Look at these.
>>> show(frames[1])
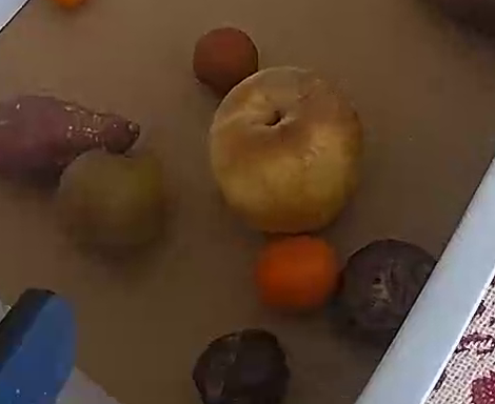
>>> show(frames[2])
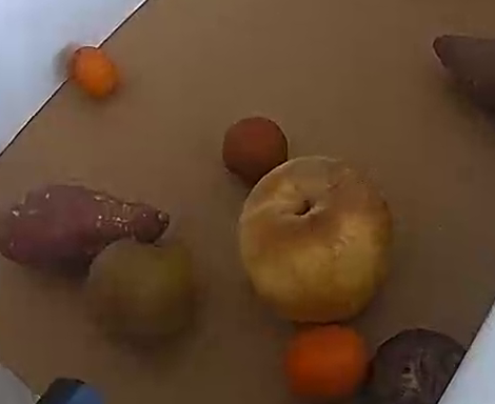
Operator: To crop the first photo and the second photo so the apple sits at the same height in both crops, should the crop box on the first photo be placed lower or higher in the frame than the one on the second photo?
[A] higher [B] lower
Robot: [A]
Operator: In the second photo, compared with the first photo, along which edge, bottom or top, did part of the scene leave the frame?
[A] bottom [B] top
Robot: [A]
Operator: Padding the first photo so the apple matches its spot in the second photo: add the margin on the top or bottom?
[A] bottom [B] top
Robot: [B]
